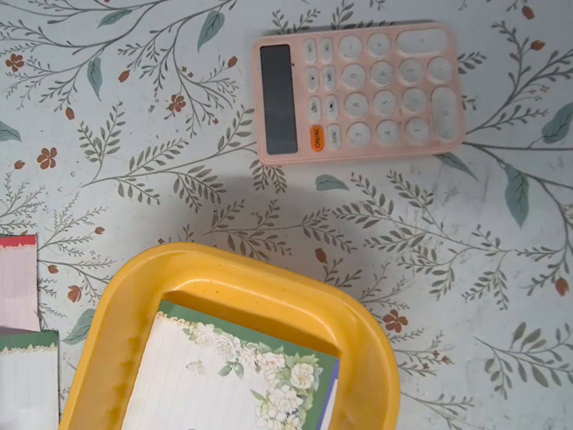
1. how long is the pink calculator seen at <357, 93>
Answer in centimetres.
14.0
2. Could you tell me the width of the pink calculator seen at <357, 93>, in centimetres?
8.5
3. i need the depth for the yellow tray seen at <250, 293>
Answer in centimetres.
24.9
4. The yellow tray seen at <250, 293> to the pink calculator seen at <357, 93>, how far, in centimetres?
14.8
